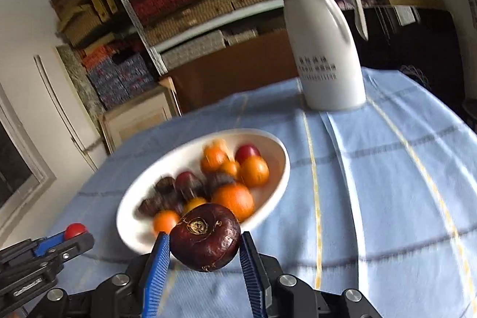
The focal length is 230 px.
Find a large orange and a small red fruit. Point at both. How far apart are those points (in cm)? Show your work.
Large orange: at (253, 168), depth ≈ 27.3 cm
Small red fruit: at (247, 150), depth ≈ 30.7 cm
Offset in the image plane ≈ 2.7 cm
Depth offset = 30.7 - 27.3 = 3.4 cm
Distance = √(offset in the image plane² + depth offset²) = √(2.7² + 3.4²) = 4.3 cm
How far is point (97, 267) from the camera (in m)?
0.296
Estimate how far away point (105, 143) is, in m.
1.608
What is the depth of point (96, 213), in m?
0.438
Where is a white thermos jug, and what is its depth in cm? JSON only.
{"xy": [320, 38], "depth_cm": 30.3}
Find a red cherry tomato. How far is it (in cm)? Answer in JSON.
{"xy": [74, 229], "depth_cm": 20.5}
